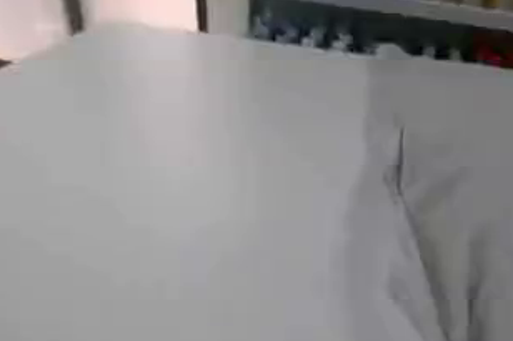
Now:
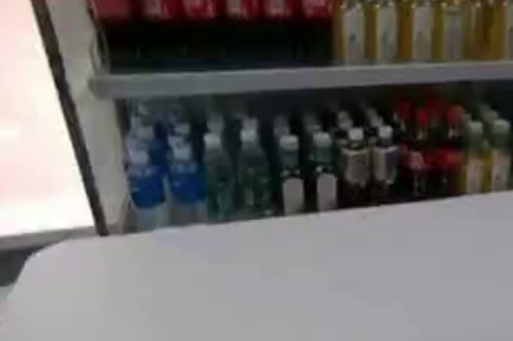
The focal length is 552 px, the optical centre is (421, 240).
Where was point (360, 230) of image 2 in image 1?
[319, 61]
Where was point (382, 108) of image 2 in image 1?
[466, 52]
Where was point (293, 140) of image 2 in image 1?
hidden
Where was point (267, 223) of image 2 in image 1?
[259, 45]
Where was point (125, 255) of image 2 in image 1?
[156, 37]
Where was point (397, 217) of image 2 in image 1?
[352, 61]
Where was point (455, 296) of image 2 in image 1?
[347, 99]
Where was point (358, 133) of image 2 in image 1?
hidden
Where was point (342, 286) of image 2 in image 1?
[276, 78]
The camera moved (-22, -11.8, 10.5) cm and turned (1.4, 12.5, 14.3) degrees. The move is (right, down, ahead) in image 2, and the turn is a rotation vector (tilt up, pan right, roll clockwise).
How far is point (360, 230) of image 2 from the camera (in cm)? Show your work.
Same point in image 1: (319, 61)
Lens distortion: small
With the camera's turn undone = (319, 61) rotated by (-1.4, -12.5, -14.3) degrees = (146, 111)
Shift in x = 146 - 360 = -214 px
Pixels from centre = 146 - 421 = -275 px
Depth = (focal length * move right - pixels from centre * move ahead) / shift = (552 * (-22) - (-275) * 10.5) / (-214) = (-12144 - (-2887.5)) / (-214) = -9256.5 / (-214) = 43.3 cm
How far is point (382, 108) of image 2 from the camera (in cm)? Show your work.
Same point in image 1: (466, 52)
Lens distortion: small
With the camera's turn undone = (466, 52) rotated by (-1.4, -12.5, -14.3) degrees = (300, 74)
Shift in x = 300 - 382 = -82 px
Pixels from centre = 300 - 421 = -121 px
Depth = (focal length * move right - pixels from centre * move ahead) / shift = (552 * (-22) - (-121) * 10.5) / (-82) = (-12144 - (-1270.5)) / (-82) = -10873.5 / (-82) = 132.6 cm
